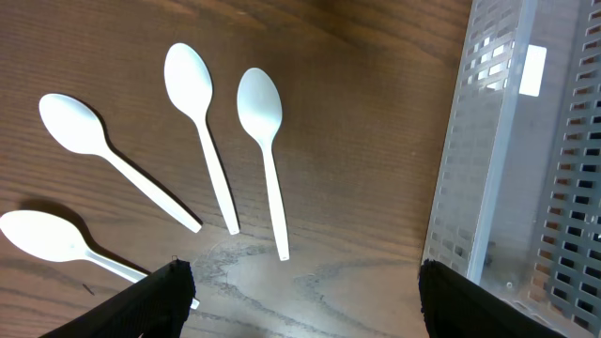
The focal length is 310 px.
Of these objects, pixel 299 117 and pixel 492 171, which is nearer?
pixel 492 171

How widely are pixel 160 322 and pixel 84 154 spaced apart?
0.238 meters

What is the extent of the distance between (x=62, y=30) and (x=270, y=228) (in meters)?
0.242

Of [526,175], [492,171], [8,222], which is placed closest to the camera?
[492,171]

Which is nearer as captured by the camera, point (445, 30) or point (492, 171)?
point (492, 171)

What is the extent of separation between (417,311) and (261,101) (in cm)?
24.1

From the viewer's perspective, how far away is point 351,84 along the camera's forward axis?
0.272 metres

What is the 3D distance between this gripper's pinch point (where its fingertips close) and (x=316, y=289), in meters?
0.198

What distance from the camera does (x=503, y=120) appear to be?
7.56 inches

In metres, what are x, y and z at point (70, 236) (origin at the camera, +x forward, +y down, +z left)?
(0.253, 0.056, 0.195)

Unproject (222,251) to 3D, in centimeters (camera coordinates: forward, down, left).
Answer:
(27.0, 7.2, 7.2)

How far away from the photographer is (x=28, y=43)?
25.1 centimetres

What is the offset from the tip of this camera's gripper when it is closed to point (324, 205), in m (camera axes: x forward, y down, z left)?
(0.180, -0.002, -0.020)

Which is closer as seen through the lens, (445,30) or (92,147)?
(92,147)

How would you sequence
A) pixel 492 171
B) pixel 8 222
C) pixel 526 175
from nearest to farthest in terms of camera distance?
1. pixel 492 171
2. pixel 8 222
3. pixel 526 175

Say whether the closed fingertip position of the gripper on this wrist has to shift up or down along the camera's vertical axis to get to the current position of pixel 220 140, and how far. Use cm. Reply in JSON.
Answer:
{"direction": "up", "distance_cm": 5.9}

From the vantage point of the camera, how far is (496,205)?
0.937 feet

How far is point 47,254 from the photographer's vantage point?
25.2 cm

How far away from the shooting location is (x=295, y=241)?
275 millimetres

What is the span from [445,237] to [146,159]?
25.9 centimetres

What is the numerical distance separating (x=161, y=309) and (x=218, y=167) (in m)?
0.194

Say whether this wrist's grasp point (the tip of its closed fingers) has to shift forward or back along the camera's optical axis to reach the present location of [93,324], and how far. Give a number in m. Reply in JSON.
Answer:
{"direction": "back", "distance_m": 0.038}

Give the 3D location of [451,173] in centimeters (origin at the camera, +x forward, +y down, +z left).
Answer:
(25.8, 0.3, -12.6)

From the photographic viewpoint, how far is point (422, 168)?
28.0cm

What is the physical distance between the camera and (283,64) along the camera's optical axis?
26.7cm

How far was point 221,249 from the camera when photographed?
270 mm

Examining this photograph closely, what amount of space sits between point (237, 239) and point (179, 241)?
50mm
